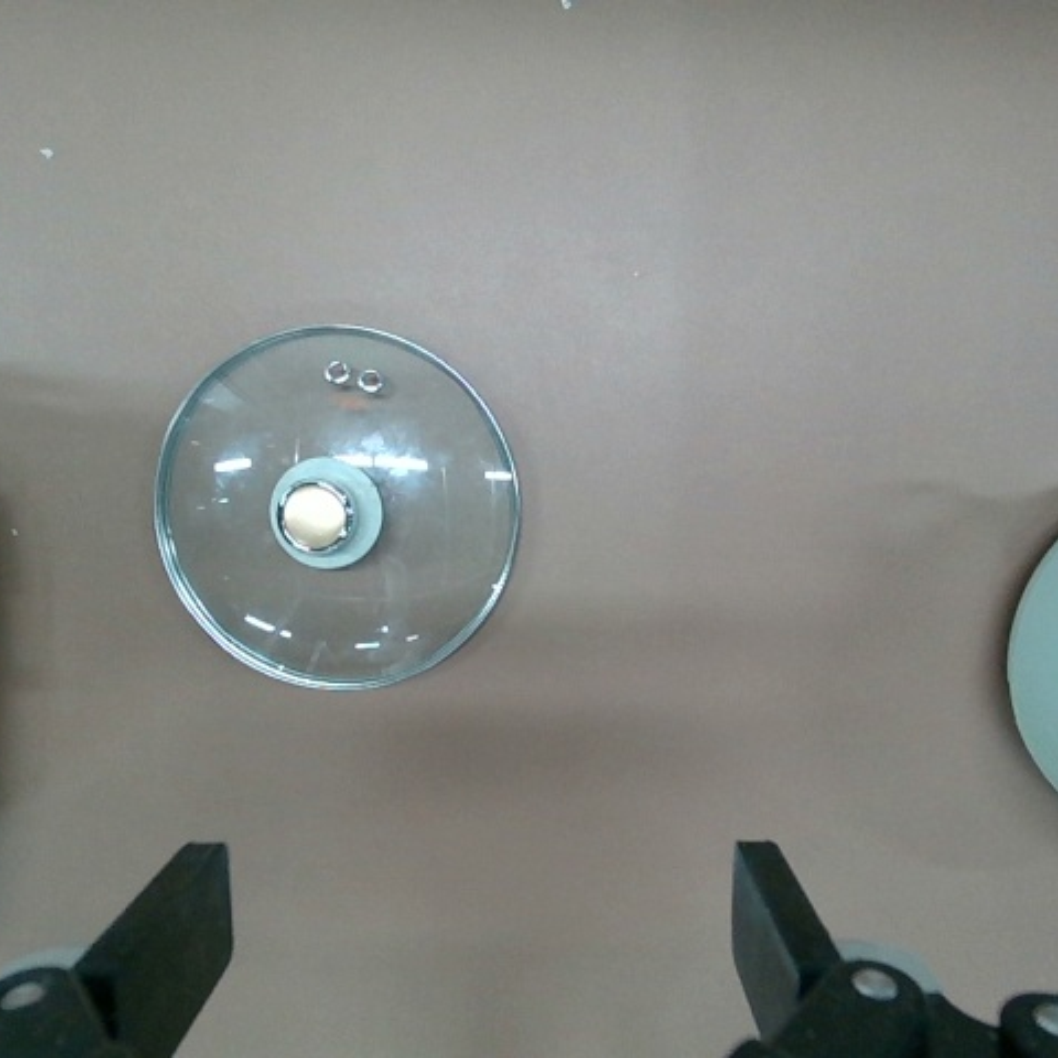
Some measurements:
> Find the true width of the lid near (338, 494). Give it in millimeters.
236 millimeters
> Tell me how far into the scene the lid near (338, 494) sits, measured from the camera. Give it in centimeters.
50.5 centimeters
